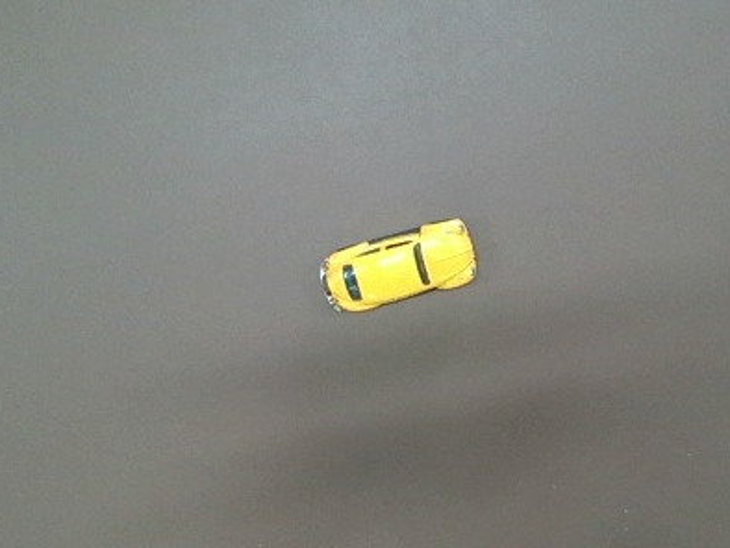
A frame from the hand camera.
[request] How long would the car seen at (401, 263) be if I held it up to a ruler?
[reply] 10.8cm
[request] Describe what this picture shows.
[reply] A small yellow toy car sits alone on a plain gray surface, seen from above.
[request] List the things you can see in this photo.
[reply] A yellow toy car on a gray surface
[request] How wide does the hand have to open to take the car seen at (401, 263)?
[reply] 4.3cm
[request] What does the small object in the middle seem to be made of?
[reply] It seems to be made of painted metal or hard plastic.
